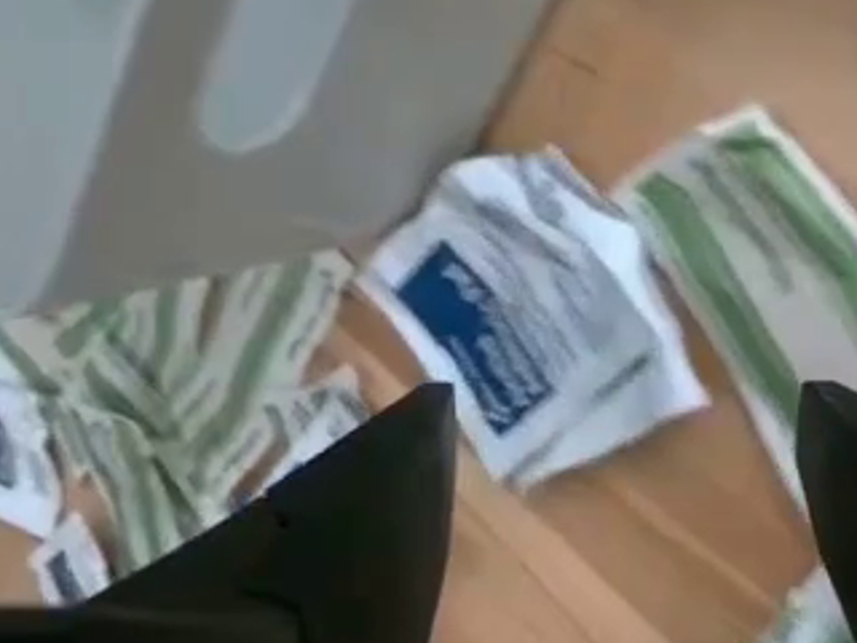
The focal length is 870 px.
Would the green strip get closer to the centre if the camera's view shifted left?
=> no
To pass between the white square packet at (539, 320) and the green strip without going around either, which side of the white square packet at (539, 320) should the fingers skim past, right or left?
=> right
